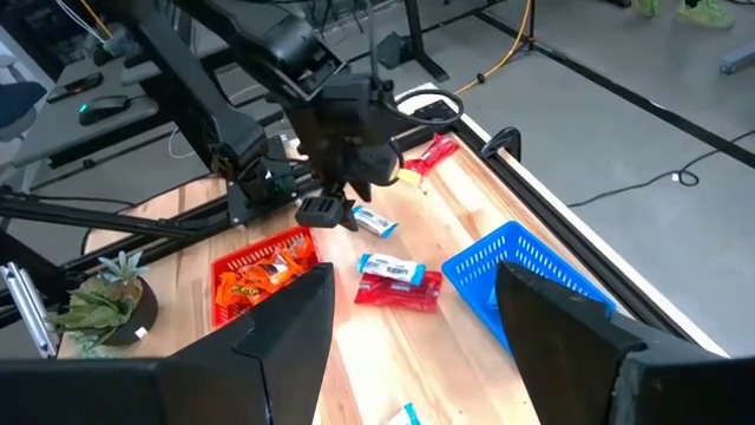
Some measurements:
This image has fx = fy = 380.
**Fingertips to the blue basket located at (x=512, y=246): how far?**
41.0 centimeters

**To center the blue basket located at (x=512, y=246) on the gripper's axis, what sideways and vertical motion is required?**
15.0 centimeters right, then 15.6 centimeters down

